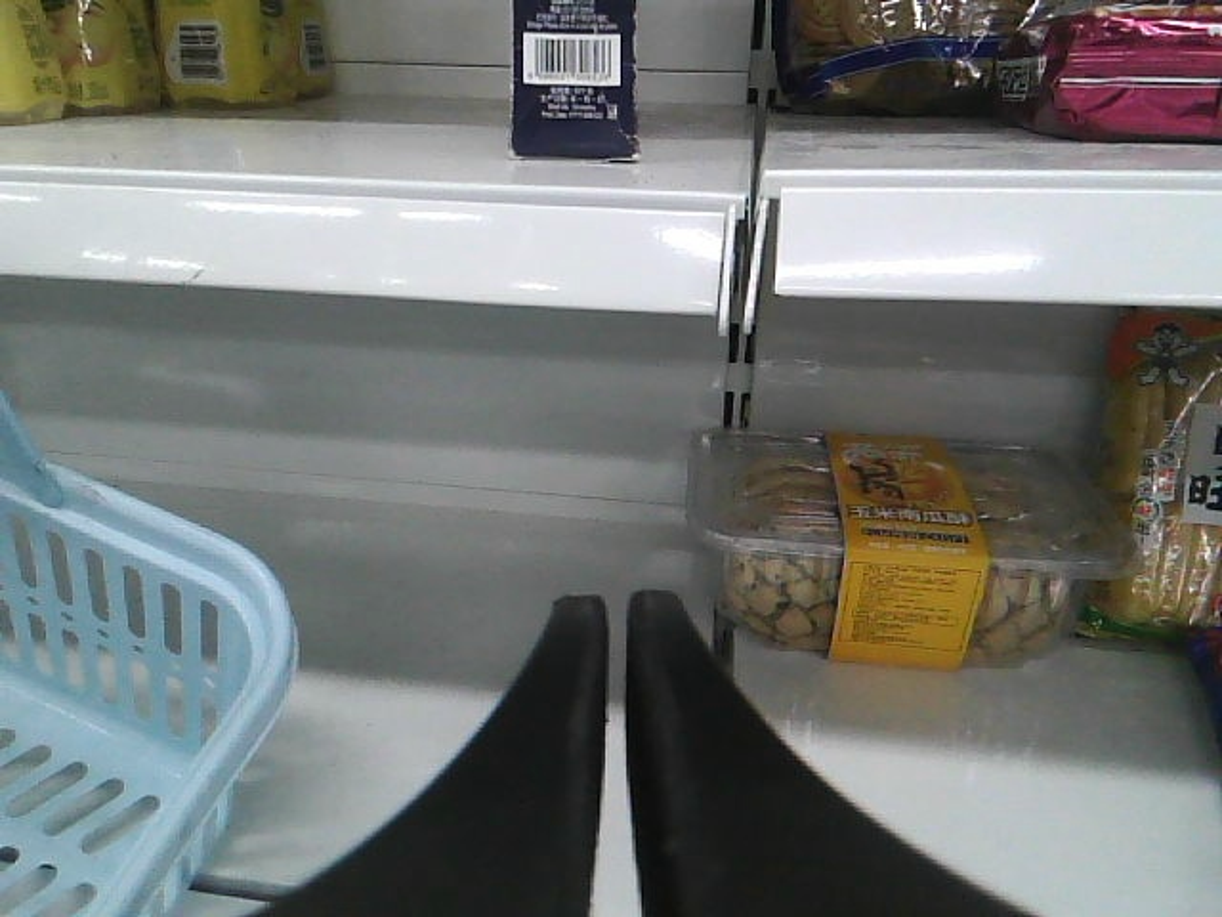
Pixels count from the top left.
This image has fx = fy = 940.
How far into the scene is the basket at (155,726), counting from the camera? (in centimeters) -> 47.4 cm
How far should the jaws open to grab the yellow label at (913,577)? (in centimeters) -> 7.1 cm
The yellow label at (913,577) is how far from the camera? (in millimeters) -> 501 mm
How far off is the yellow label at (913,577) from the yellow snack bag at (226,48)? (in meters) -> 0.449 m
